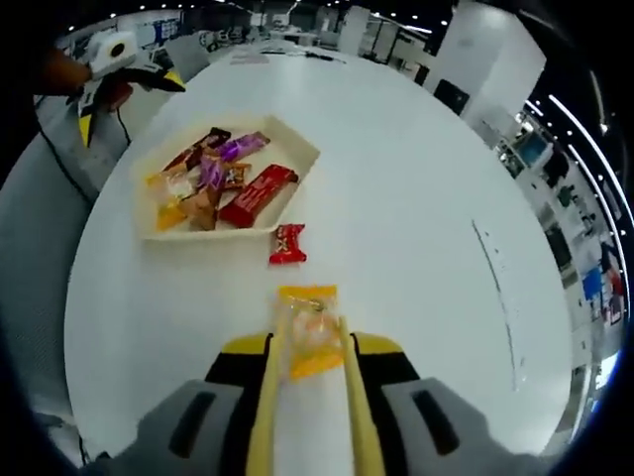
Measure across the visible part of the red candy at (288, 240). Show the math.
True span: about 3.5 cm
Edges: (288, 224), (288, 263)
Apparent span = 263 - 224 = 39 px
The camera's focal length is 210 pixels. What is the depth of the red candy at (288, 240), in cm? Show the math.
Depth = focal length * true span / apparent span = 210 * 3.5 / 39 = 18.8 cm
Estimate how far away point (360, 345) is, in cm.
8.7
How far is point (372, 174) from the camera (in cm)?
26.8
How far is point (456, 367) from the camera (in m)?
0.151
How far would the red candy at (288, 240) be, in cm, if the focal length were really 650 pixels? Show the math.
Depth = focal length * true span / apparent span = 650 * 3.5 / 39 = 58.3 cm
